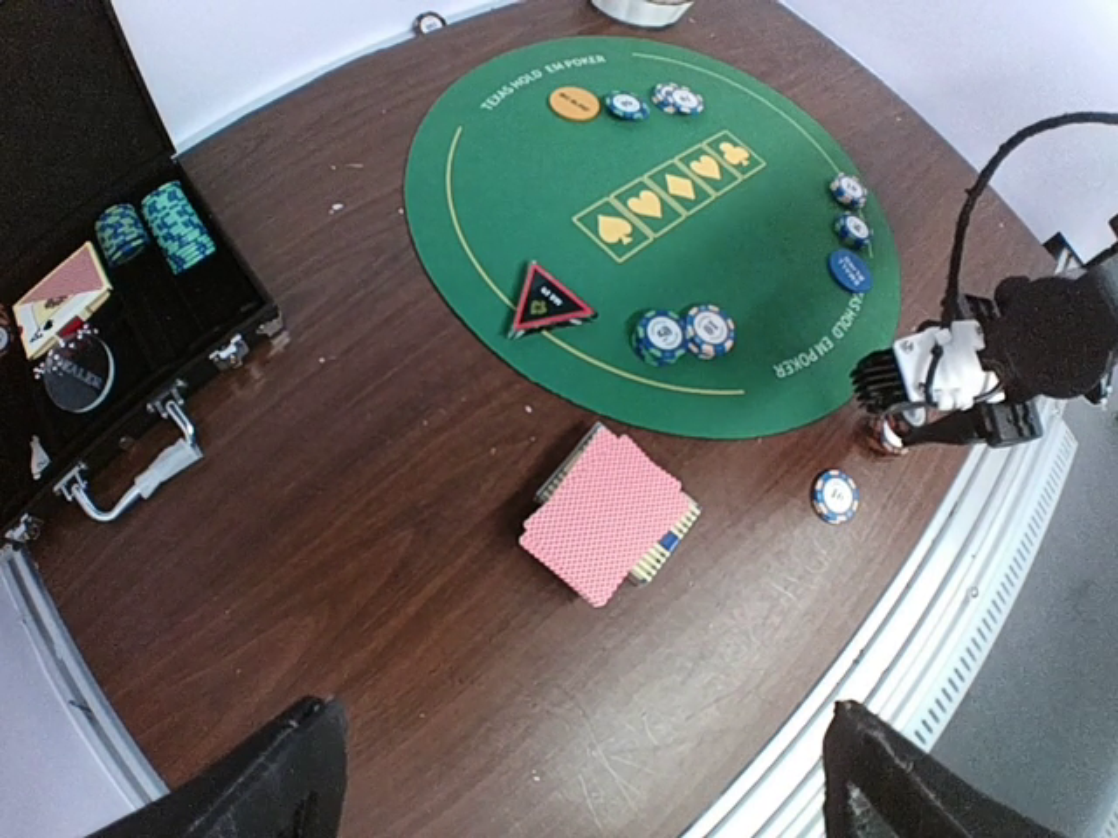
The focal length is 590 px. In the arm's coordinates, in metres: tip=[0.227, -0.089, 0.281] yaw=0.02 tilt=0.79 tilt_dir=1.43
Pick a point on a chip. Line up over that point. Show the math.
Chip: pixel (835, 498)
Going straight down, the gripper lands at: (510, 671)
Error right in the image ≈ 0.242 m
Error up in the image ≈ 0.119 m
Image right, in the arm's axes = (cos(yaw), sin(yaw)) = (cos(0.02), sin(0.02)) = (1.000, 0.020)
Image up, in the arm's axes = (-sin(yaw), cos(yaw)) = (-0.020, 1.000)
Move = error right × image right + error up × image up = 0.242 × (1.000, 0.020) + 0.119 × (-0.020, 1.000) = (0.240, 0.124) m
Target = tip + move = (0.227, -0.089) + (0.240, 0.124) = (0.467, 0.035) m
Length of the move = √(0.240² + 0.124²) = 0.270 m
Already lined up (within 0.02 m)? 0.270 ≥ 0.02, so no
